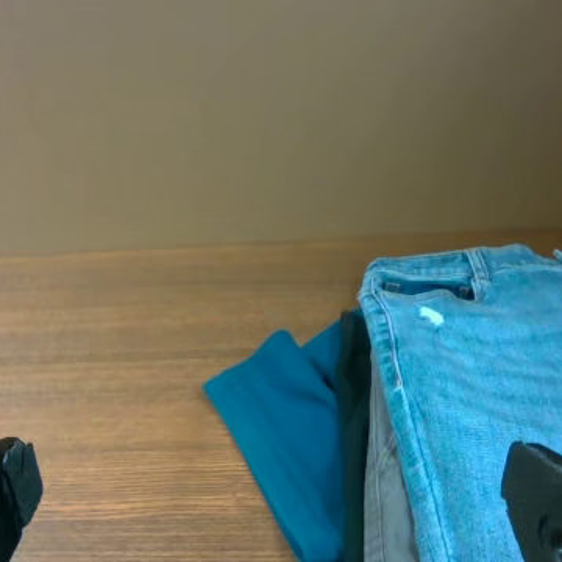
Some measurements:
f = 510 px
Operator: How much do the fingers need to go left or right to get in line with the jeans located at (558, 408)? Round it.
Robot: 17 cm to the right to line up with the jeans located at (558, 408).
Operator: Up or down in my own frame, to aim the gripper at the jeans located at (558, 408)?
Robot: In the end effector's frame, pointing straight at the jeans located at (558, 408) requires the gripper to move down.
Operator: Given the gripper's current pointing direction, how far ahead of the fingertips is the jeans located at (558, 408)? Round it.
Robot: Approximately 17 cm.
